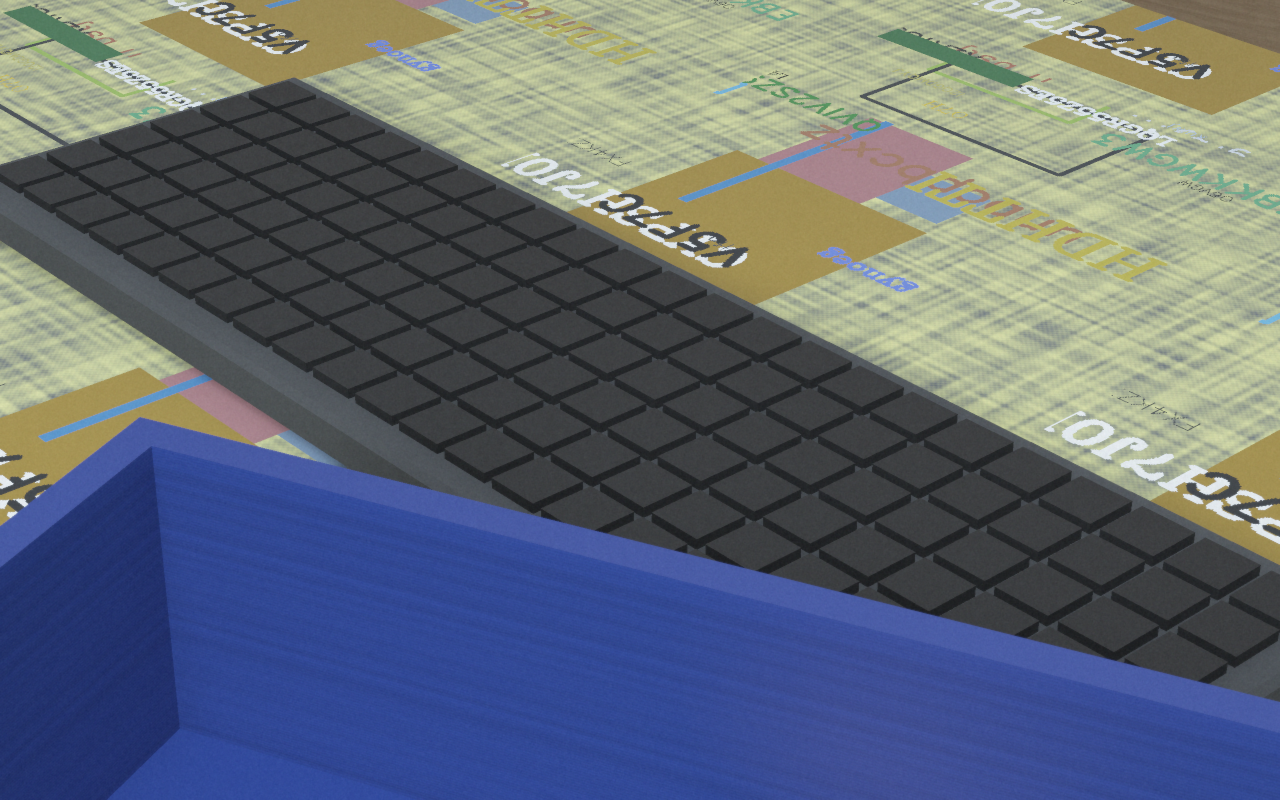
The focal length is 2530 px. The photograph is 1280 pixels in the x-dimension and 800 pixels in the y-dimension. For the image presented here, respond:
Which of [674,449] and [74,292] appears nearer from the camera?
[674,449]

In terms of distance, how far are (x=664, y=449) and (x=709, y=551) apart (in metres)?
0.05

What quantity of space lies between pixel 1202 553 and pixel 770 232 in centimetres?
23.0

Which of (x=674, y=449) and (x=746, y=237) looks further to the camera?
(x=746, y=237)

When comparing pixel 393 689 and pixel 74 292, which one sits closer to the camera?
pixel 393 689

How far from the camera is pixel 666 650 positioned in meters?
0.49

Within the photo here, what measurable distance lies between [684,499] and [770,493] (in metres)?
0.02

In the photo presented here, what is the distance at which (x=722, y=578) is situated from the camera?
1.574ft

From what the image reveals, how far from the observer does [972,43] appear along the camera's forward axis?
0.93 metres

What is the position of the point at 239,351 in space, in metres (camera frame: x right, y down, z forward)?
(-0.109, -0.013, 0.687)

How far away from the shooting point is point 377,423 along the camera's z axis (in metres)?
0.65

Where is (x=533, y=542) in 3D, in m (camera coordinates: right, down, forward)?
(-0.021, 0.028, 0.490)

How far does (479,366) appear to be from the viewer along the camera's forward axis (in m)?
0.67

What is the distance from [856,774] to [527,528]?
0.260 feet

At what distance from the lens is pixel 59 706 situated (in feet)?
1.67

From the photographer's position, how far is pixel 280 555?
0.52 m

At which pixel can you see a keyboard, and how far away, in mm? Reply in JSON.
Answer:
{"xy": [604, 383], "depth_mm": 667}

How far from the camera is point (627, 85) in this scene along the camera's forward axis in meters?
0.89
